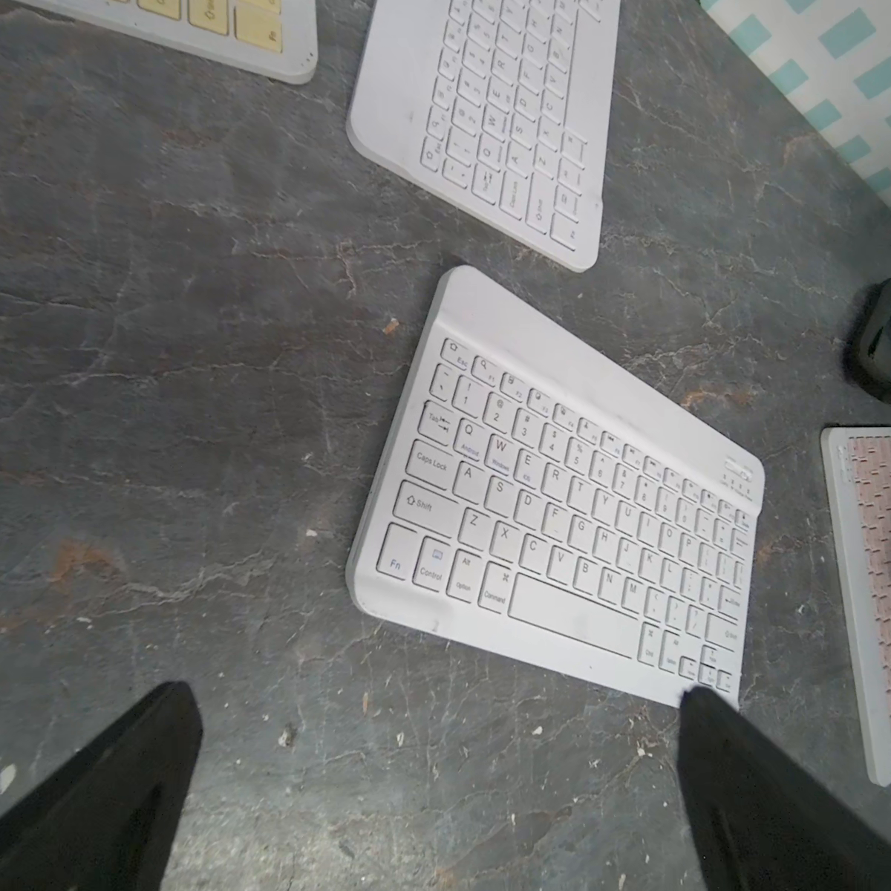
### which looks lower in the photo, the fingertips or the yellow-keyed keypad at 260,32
the fingertips

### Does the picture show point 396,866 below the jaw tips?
yes

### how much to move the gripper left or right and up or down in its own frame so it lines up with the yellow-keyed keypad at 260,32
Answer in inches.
left 2.7 inches and up 5.2 inches

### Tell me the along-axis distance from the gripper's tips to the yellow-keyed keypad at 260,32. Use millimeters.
187 millimeters

